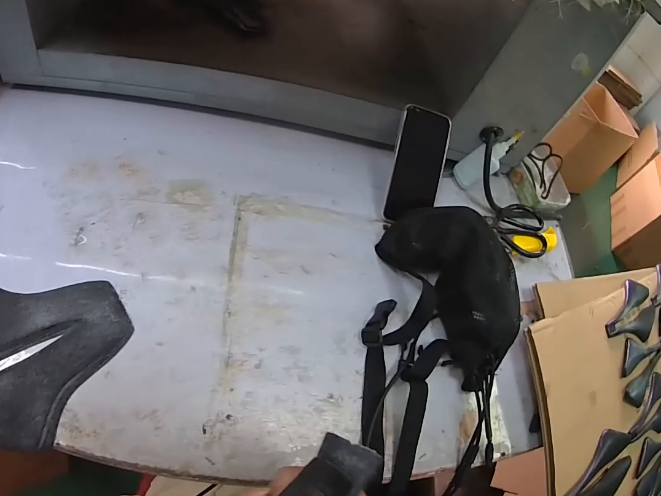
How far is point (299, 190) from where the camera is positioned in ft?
1.612

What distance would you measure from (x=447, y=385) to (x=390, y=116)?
1.223ft

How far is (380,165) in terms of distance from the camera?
1.801 ft

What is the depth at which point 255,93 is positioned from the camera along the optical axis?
1.542 ft

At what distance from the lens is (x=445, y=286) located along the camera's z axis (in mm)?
435

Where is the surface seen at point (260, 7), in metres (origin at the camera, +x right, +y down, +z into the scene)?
(-0.101, -0.372, 0.497)

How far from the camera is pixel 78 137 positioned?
40.7 centimetres

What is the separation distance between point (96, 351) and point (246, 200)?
0.253 meters

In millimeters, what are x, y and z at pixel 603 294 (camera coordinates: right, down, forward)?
(524, 109, 585)

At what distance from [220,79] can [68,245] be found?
0.287 metres

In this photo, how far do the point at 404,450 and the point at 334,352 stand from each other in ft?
0.464

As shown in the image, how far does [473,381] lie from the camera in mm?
421

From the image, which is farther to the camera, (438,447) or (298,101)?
(298,101)

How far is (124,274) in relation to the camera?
14.41 inches

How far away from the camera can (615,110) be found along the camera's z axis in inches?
81.49

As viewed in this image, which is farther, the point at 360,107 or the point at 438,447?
the point at 360,107

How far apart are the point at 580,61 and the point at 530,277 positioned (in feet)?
1.135

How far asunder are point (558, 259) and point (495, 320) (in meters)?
0.301

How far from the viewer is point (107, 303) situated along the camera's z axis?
34.4cm

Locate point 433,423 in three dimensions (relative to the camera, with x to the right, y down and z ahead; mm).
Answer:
(127, 212, 409)
